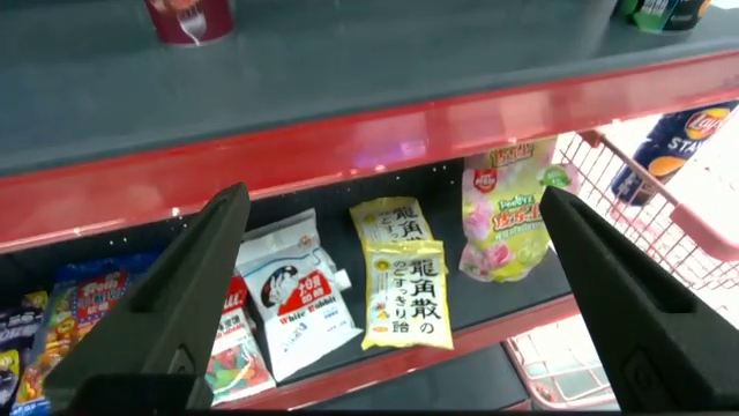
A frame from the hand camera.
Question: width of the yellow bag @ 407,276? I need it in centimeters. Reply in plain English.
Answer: The physical width of the yellow bag @ 407,276 comes out to 12.5 centimeters.

